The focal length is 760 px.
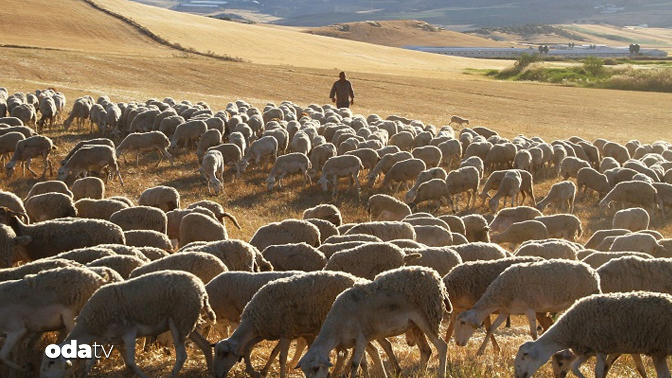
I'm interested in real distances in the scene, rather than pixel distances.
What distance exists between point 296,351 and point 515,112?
3514cm

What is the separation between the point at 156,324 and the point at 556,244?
664 cm

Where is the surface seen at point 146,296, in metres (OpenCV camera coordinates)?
(-1.84, 1.05, 7.36)

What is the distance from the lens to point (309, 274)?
796cm

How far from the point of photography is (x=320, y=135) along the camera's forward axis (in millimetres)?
23844

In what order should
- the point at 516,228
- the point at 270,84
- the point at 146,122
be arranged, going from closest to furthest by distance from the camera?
1. the point at 516,228
2. the point at 146,122
3. the point at 270,84

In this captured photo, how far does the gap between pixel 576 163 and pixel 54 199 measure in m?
13.9

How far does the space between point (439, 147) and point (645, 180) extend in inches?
225

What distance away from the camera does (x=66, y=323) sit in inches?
301

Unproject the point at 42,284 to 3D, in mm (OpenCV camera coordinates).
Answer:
(-2931, 958, 7574)

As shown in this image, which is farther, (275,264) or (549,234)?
(549,234)

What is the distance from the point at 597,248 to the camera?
13500 millimetres

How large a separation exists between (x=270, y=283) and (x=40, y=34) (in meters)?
56.8

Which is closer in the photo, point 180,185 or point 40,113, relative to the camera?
point 180,185

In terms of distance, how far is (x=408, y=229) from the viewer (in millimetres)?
12477

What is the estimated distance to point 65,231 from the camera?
1056 centimetres

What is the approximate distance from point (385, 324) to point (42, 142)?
1352 centimetres

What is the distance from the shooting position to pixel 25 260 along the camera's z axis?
35.6 ft

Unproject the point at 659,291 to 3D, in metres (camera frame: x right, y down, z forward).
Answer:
(3.87, 1.22, 9.05)

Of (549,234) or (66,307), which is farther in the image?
(549,234)

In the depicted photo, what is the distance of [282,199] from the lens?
18125mm

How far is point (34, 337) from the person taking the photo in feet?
25.5

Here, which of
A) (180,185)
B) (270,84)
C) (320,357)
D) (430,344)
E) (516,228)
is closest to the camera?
(320,357)
